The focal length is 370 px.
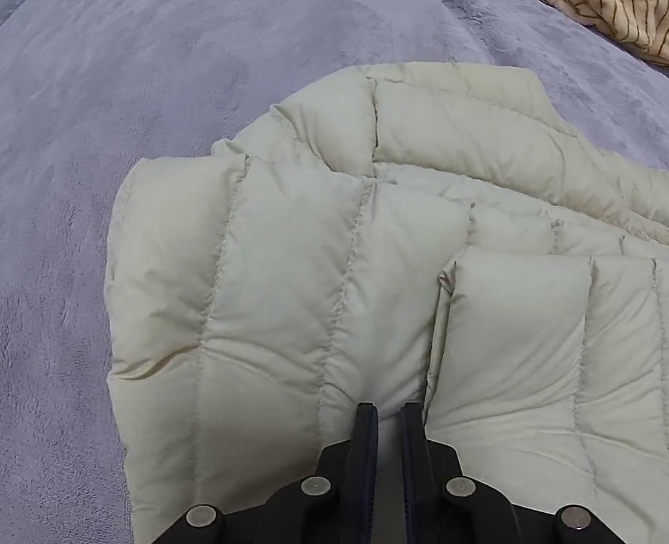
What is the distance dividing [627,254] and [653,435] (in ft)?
0.25

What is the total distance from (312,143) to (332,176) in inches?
0.87

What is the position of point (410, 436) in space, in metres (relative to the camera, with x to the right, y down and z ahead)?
(0.019, 0.043, 0.088)

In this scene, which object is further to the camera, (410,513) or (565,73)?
(565,73)

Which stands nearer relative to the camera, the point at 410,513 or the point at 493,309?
the point at 410,513

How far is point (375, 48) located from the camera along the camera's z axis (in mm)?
190

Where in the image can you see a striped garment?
(624, 0)

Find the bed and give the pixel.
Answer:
(85, 150)

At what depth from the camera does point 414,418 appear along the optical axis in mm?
95

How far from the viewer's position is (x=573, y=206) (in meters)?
0.14

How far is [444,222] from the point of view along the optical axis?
11.2 cm

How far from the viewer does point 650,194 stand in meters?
0.16

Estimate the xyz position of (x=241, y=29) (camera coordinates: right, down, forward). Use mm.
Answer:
(-64, -155, 193)

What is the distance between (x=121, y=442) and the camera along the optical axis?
107 millimetres

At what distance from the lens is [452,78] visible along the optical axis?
15.0 centimetres

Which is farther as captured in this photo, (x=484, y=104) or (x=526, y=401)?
(x=484, y=104)

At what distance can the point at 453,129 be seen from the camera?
13.7 centimetres

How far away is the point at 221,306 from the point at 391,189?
6.5cm

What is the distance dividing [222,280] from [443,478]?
80 mm

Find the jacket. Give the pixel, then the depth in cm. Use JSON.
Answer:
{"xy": [444, 300], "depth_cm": 10.6}
